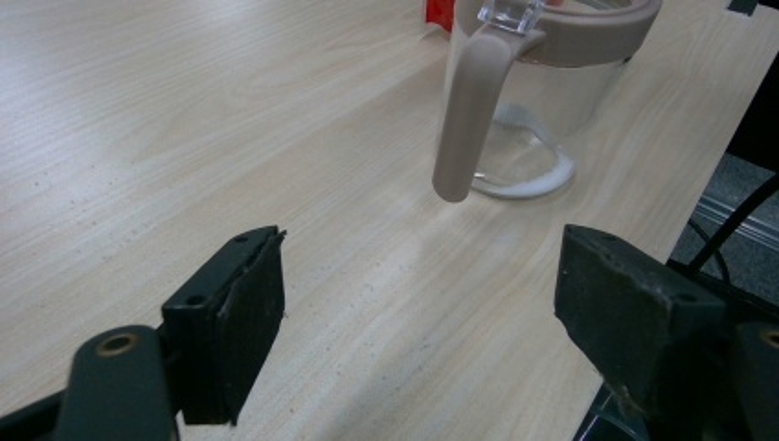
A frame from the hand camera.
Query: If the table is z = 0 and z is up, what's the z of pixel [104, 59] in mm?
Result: 0 mm
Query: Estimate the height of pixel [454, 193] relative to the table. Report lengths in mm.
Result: 30 mm
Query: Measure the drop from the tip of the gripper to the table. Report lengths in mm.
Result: 61 mm
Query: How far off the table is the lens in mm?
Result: 152 mm
